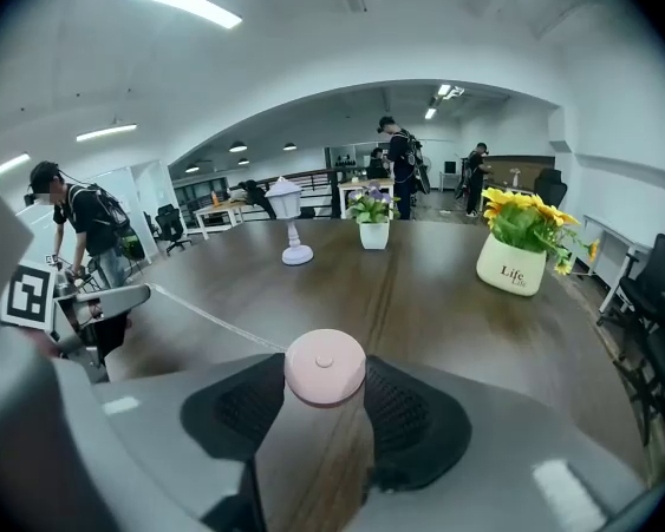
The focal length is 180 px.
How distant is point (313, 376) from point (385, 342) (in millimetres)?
142

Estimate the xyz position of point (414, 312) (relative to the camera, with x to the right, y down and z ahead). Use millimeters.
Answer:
(118, 66, 240)

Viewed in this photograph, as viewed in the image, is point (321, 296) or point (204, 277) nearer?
point (321, 296)

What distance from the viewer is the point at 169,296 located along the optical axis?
33.3cm

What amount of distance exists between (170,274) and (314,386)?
2.073 ft

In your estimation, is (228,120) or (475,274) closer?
(475,274)

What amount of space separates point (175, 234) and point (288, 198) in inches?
164.61

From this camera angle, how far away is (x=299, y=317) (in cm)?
25.5

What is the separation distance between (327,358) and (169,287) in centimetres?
52.4

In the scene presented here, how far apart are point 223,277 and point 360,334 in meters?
0.353

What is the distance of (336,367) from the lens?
3.49 inches

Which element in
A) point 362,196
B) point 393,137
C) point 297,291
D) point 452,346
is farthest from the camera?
point 393,137

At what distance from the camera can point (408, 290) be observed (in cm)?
28.3

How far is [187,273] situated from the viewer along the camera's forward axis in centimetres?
43.9

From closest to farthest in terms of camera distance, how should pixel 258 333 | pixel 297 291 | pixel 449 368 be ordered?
pixel 449 368, pixel 258 333, pixel 297 291

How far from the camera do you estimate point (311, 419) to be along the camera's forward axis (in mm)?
132

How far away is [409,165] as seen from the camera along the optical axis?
2.146m

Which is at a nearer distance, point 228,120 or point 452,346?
point 452,346

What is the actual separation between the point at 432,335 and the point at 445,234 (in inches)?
15.68

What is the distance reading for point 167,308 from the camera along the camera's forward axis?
0.293 m

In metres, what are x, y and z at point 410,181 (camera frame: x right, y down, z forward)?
(1.119, -1.214, 2.288)

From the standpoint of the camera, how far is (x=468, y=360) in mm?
159

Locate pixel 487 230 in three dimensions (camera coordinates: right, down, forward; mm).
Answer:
(526, -121, 490)
